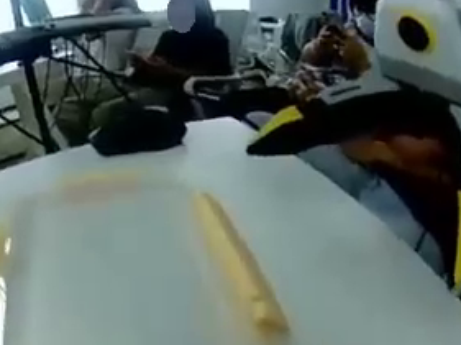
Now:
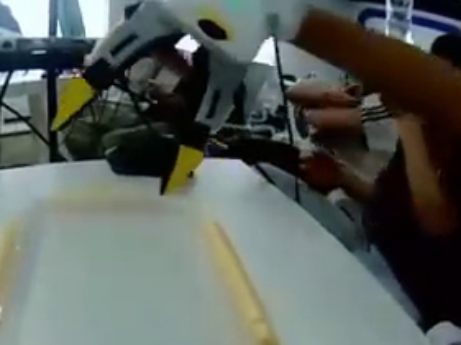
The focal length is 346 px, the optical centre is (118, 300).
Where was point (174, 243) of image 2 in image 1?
[165, 223]
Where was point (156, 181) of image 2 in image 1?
[143, 157]
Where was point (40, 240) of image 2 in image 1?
[30, 243]
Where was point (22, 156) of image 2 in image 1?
[13, 146]
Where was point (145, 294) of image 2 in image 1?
[138, 284]
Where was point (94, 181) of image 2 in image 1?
[79, 169]
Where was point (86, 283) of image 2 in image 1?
[78, 282]
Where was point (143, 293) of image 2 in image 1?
[136, 283]
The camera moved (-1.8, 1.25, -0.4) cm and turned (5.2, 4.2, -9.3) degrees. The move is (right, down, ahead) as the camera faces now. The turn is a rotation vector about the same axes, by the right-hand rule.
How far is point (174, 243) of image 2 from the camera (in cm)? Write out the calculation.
Same point in image 1: (165, 223)
Lens distortion: small
With the camera's turn undone = (165, 223) rotated by (-5.2, -4.2, 9.3) degrees = (148, 262)
Parallax in x = 148 − 174 = -26 px
Pixels from centre = 148 − 118 = 30 px
Depth = (focal length × move right − pixels from centre × move ahead) / parallax = (346 × (-1.8) − 30 × (-0.4)) / (-26) = (-622.8 − (-12)) / (-26) = -610.8 / (-26) = 23.5 cm
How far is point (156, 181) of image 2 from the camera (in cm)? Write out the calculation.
Same point in image 1: (143, 157)
Lens distortion: too large to triangulate
Depth ≈ 32.1 cm
